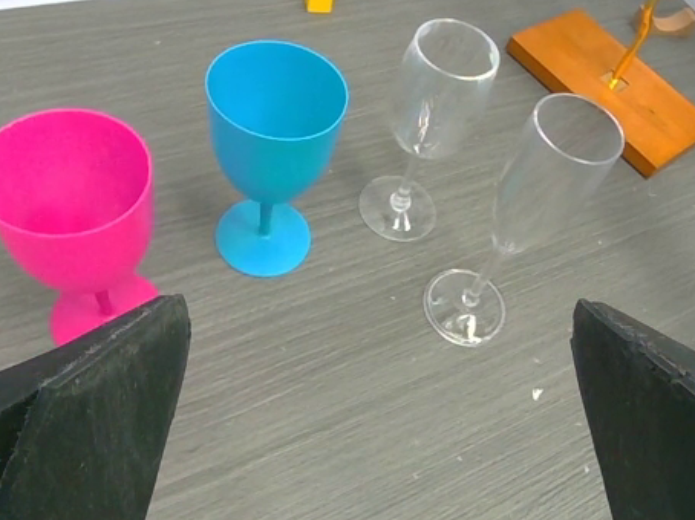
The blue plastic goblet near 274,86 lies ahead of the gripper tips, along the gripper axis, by 271 mm.
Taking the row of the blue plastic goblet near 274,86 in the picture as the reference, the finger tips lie below it.
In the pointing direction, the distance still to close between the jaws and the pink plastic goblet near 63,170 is 189 mm.
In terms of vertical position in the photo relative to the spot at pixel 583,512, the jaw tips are further up.
